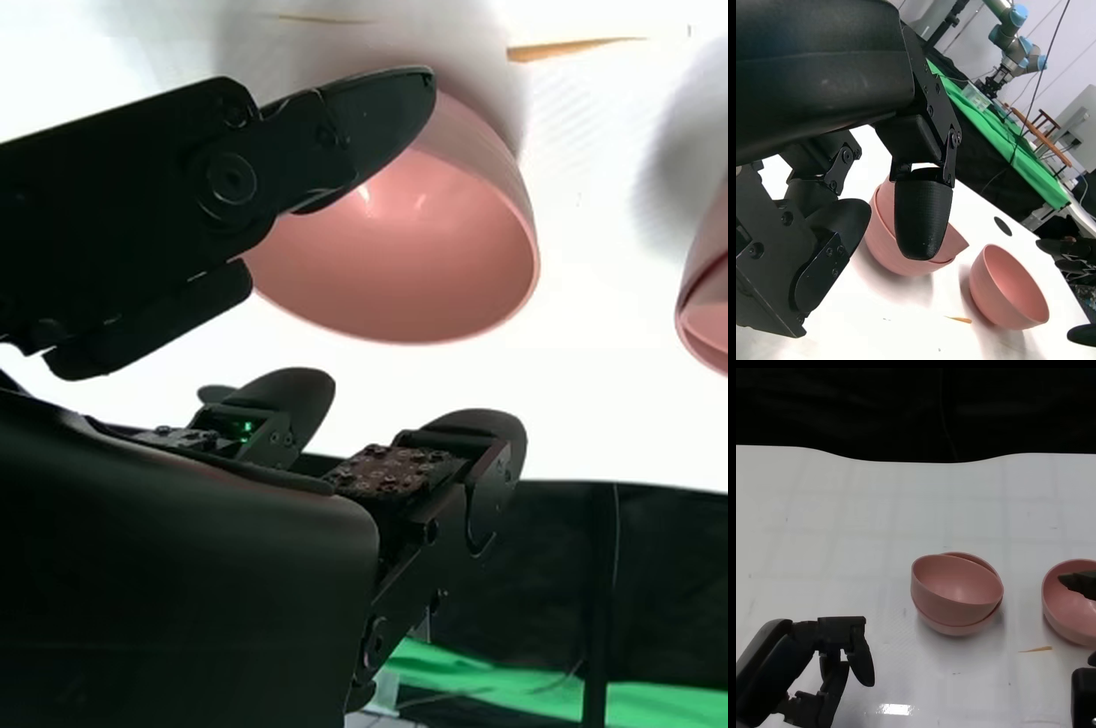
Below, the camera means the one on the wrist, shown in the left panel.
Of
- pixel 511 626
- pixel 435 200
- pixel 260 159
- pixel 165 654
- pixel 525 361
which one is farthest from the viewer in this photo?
pixel 511 626

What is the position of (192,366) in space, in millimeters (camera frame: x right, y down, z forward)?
(-115, 2, 478)

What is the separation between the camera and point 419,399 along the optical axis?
455 millimetres

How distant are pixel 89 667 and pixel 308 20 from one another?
0.738 feet

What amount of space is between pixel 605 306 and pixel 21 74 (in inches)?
10.84

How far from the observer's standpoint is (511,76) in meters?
0.236

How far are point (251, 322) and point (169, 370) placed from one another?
0.108m

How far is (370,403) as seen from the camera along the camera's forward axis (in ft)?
1.556

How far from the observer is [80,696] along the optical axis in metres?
0.062

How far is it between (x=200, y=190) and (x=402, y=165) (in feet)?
0.671

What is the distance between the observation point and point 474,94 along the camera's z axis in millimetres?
246

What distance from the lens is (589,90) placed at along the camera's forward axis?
9.24 inches

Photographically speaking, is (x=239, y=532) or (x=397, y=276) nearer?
(x=239, y=532)

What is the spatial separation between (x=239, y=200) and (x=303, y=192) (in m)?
0.011

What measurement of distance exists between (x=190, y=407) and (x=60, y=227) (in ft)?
1.565

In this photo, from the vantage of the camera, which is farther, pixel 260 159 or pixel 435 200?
pixel 435 200

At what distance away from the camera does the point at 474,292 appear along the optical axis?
29.1 cm

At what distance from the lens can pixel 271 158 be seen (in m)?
0.094

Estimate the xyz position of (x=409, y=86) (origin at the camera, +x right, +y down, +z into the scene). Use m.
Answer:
(0.007, -0.045, 0.113)

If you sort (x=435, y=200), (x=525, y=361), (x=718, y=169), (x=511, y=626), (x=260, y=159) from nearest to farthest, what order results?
1. (x=260, y=159)
2. (x=718, y=169)
3. (x=435, y=200)
4. (x=525, y=361)
5. (x=511, y=626)

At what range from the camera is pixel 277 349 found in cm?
43.3

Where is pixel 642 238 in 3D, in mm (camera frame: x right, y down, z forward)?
(118, -54, 288)

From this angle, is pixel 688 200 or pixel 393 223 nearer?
pixel 688 200
